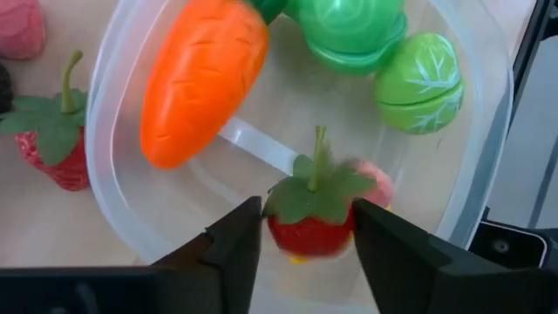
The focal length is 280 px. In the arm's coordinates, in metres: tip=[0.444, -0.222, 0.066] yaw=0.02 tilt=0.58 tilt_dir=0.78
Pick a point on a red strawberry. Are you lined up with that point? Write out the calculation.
Red strawberry: at (310, 235)
Where the gripper would land: (307, 208)
Gap right in the picture ≈ -0.007 m
Gap up in the picture ≈ -0.007 m
Picture right, in the arm's axes = (cos(yaw), sin(yaw)) = (cos(0.02), sin(0.02)) = (1.000, 0.020)
Picture up, in the arm's axes = (-sin(yaw), cos(yaw)) = (-0.020, 1.000)
Move = gap right × picture right + gap up × picture up = -0.007 × (1.000, 0.020) + (-0.007) × (-0.020, 1.000) = (-0.007, -0.007) m
Goal = tip + move = (0.444, -0.222) + (-0.007, -0.007) = (0.437, -0.229) m
Length of the move = √((-0.007)² + (-0.007)²) = 0.010 m
Lined up (within 0.02 m)? 0.010 < 0.02, so yes
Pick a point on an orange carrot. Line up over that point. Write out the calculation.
Orange carrot: at (202, 78)
Where the gripper would land: (307, 208)
Gap right in the picture ≈ -0.040 m
Gap up in the picture ≈ 0.047 m
Picture right, in the arm's axes = (cos(yaw), sin(yaw)) = (cos(0.02), sin(0.02)) = (1.000, 0.020)
Picture up, in the arm's axes = (-sin(yaw), cos(yaw)) = (-0.020, 1.000)
Move = gap right × picture right + gap up × picture up = -0.040 × (1.000, 0.020) + 0.047 × (-0.020, 1.000) = (-0.041, 0.046) m
Goal = tip + move = (0.444, -0.222) + (-0.041, 0.046) = (0.403, -0.176) m
Length of the move = √((-0.041)² + 0.046²) = 0.062 m
Already lined up (within 0.02 m)? 0.062 ≥ 0.02, so no
